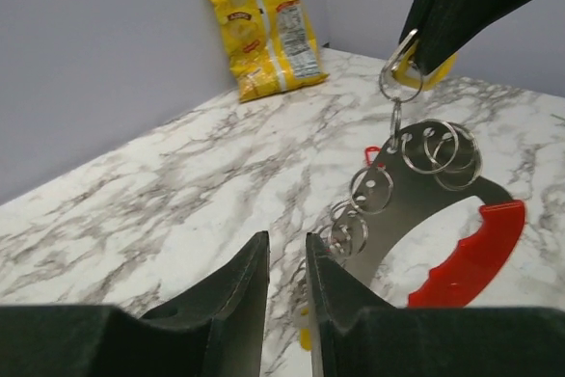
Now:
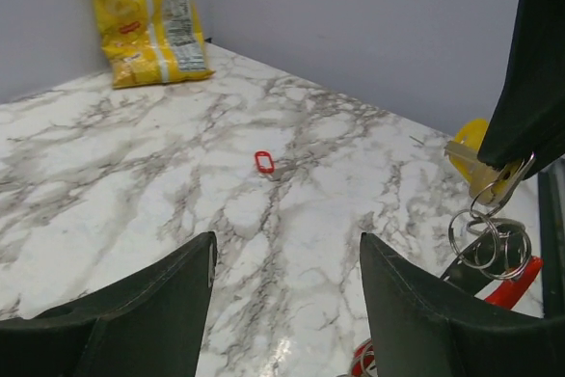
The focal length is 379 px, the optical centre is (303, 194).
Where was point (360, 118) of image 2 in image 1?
[486, 101]
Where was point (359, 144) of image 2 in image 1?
[483, 129]
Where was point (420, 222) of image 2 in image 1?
[560, 213]
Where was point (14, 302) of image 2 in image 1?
[156, 286]
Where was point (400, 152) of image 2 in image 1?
[536, 134]
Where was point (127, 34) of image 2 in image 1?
[250, 52]
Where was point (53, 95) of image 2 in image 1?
[193, 115]
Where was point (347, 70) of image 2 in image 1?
[471, 51]
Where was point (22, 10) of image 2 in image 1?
[168, 48]
